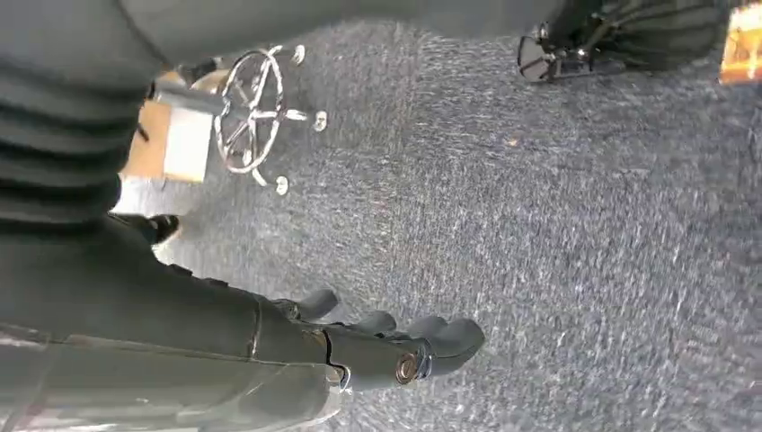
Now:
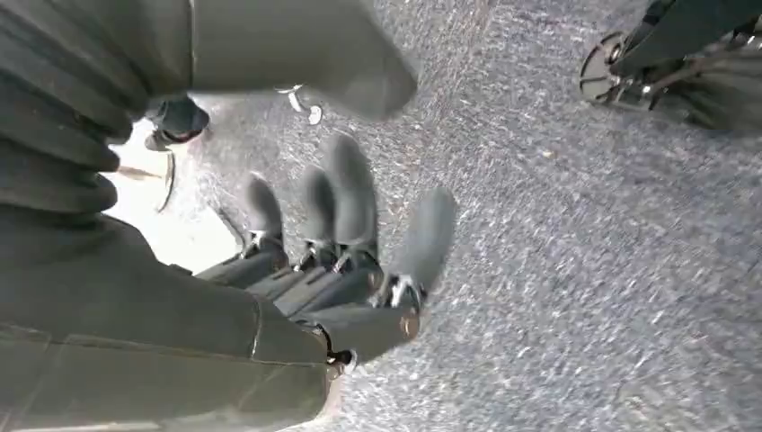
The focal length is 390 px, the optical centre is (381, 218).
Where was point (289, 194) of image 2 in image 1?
[277, 270]
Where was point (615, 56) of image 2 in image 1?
[543, 33]
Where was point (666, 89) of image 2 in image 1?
[596, 49]
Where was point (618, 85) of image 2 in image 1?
[555, 61]
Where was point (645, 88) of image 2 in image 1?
[580, 52]
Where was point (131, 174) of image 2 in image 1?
hidden
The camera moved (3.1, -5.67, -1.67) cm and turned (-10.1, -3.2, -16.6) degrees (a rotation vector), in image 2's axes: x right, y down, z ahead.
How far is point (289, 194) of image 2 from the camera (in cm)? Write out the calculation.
Match in image 1: (277, 270)
Lens distortion: small
Without the rotation = (277, 270) rotated by (10.1, 3.2, 16.6) degrees = (299, 173)
Shift in y = 173 - 194 = -21 px
Pixels from centre = 173 - 218 = -45 px
Depth = (focal length * move down - pixels from centre * move ahead) / shift = (390 * (-5.67) - (-45) * (-1.67)) / (-21) = (-2211.3 - 75.15) / (-21) = -2286.45 / (-21) = 108.9 cm
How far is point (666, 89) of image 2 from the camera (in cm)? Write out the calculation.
Match in image 1: (596, 49)
Lens distortion: small
Without the rotation = (596, 49) rotated by (10.1, 3.2, 16.6) degrees = (701, 36)
Shift in y = 36 - 89 = -53 px
Pixels from centre = 36 - 218 = -182 px
Depth = (focal length * move down - pixels from centre * move ahead) / shift = (390 * (-5.67) - (-182) * (-1.67)) / (-53) = (-2211.3 - 303.94) / (-53) = -2515.24 / (-53) = 47.5 cm
